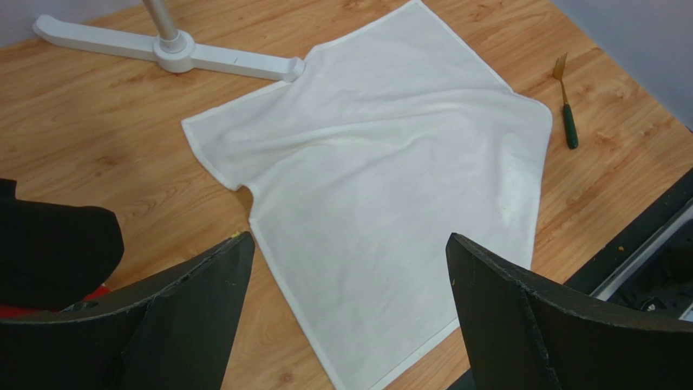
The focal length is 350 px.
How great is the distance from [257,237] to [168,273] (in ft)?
1.137

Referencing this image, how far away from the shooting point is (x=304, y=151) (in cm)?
48.9

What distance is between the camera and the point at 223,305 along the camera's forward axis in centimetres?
11.5

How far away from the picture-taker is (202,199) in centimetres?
44.8

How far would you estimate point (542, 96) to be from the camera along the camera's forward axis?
1.919 ft

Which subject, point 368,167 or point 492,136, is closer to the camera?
point 368,167

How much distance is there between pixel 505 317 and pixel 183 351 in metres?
0.084

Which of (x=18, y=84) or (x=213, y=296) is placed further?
(x=18, y=84)

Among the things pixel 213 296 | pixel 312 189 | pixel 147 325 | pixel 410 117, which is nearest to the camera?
pixel 147 325

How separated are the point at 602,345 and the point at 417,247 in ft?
1.333

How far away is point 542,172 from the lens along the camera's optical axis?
529 millimetres

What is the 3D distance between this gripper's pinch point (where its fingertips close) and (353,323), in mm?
296

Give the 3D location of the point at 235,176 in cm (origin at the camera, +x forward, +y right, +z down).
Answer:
(46.4, -15.4, -2.8)

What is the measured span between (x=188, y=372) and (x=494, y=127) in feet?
1.810

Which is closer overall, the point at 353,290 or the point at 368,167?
the point at 353,290

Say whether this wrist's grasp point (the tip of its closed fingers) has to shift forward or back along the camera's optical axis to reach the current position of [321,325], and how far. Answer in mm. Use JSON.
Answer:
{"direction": "forward", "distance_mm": 261}

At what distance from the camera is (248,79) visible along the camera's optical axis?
524 mm

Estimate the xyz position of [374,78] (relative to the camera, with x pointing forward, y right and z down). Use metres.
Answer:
(0.554, 0.036, -0.189)

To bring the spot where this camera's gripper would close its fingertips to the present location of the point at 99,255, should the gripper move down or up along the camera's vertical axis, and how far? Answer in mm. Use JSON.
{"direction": "down", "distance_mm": 21}

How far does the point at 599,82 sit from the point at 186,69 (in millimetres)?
687

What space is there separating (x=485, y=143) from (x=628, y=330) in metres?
0.519

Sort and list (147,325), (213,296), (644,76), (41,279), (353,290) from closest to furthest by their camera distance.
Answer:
(147,325), (213,296), (41,279), (353,290), (644,76)

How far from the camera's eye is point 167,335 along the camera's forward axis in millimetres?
81

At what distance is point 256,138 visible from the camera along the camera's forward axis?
48.8 centimetres

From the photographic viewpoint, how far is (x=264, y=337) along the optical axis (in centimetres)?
39.8

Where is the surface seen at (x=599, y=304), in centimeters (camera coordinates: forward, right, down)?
(8.0, 5.7, 2.4)

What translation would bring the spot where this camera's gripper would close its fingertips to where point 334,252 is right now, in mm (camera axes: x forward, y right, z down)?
(295, -20, 49)
